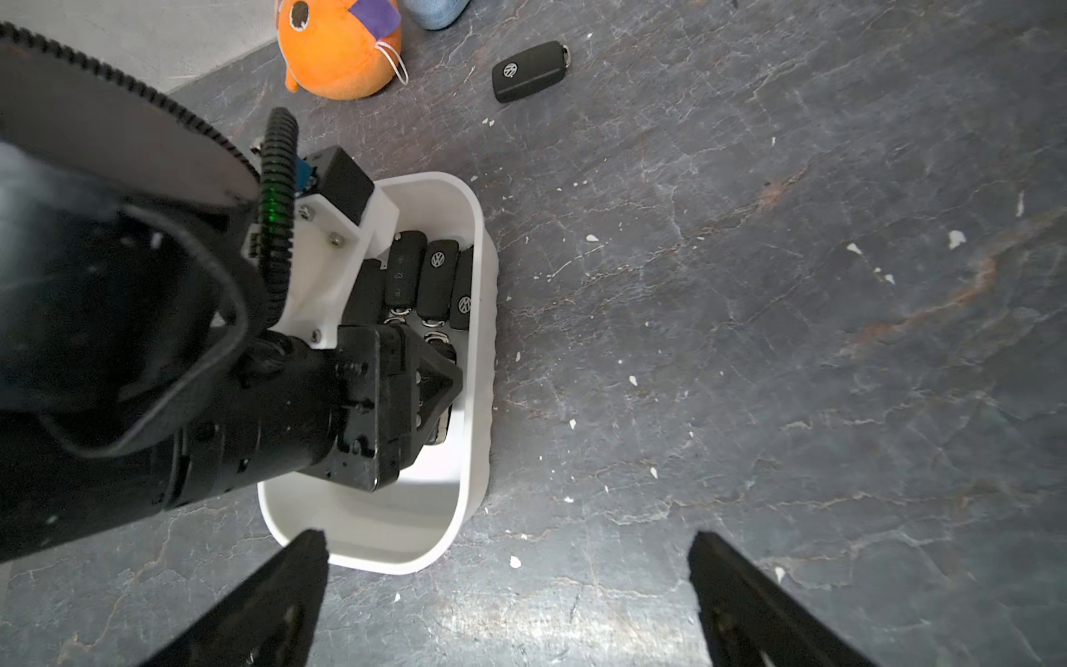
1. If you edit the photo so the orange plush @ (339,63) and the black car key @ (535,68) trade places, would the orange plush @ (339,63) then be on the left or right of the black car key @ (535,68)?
right
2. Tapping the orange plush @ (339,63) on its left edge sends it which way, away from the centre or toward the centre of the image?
toward the centre
